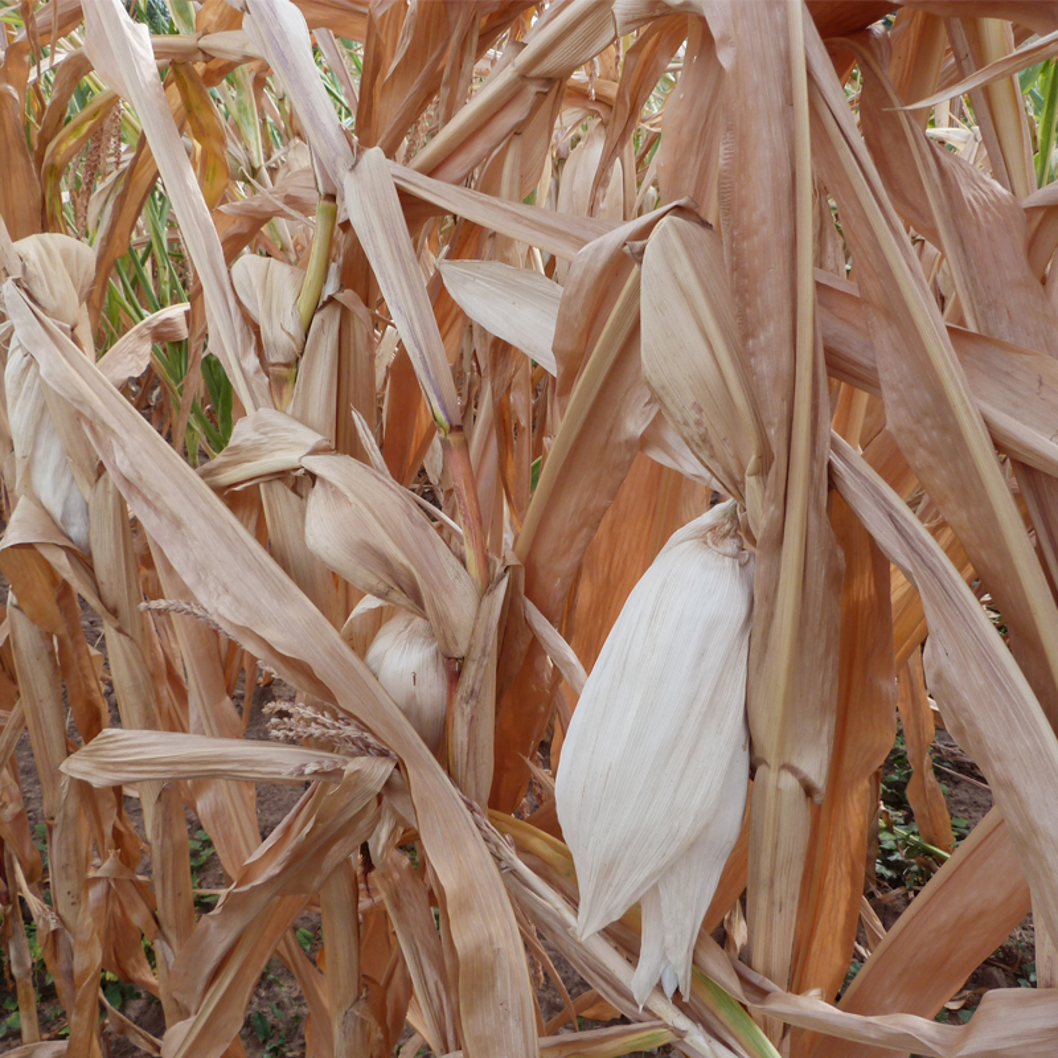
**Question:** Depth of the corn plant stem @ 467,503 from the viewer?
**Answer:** approximately 78.0 centimetres

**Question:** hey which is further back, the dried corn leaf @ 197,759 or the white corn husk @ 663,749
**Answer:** the dried corn leaf

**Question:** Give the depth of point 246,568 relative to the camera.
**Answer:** approximately 80.0 centimetres

